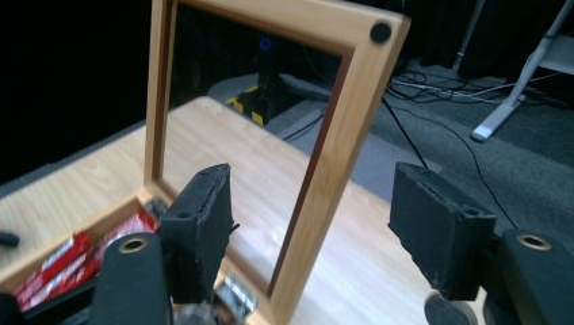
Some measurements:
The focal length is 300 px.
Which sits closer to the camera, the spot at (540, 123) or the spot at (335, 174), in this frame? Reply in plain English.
The spot at (335, 174) sits closer.
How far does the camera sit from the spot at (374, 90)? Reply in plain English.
That's 0.146 m.
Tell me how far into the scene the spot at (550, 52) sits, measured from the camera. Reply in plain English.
Looks like 1.349 m.
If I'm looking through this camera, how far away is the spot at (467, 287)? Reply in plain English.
Depth: 0.072 m.
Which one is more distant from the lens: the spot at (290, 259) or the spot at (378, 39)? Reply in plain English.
The spot at (290, 259) sits farther back.
